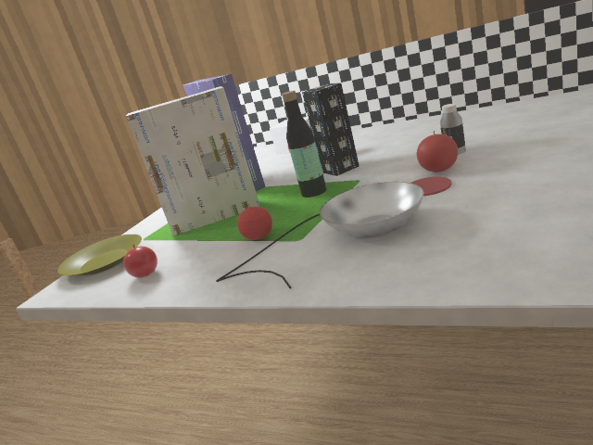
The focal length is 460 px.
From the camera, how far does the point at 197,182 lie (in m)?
1.018

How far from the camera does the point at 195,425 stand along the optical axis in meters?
1.633

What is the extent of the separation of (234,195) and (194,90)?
1.115 ft

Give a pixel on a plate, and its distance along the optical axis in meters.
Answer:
(99, 256), 1.037 meters

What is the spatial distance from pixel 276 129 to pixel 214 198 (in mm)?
517

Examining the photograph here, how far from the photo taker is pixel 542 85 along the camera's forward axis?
130.9 cm

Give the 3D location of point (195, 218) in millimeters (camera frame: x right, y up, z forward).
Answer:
(-228, 9, 1042)

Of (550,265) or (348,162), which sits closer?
(550,265)

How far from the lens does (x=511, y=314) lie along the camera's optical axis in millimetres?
530

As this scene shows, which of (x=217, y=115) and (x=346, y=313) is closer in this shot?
(x=346, y=313)

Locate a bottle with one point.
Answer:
[303,149]

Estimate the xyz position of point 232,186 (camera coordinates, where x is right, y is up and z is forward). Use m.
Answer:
(-0.145, 0.080, 1.041)

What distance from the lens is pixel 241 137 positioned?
1.148 m

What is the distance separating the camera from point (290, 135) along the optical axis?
1.000m

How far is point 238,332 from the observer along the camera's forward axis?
2.100 m

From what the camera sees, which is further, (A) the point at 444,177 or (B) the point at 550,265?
(A) the point at 444,177

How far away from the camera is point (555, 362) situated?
1.473 meters

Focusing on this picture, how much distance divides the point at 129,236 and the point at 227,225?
238mm

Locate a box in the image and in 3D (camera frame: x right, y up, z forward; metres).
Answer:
(195, 159), at (-0.220, 0.135, 1.002)

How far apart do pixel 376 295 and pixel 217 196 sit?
0.533 meters
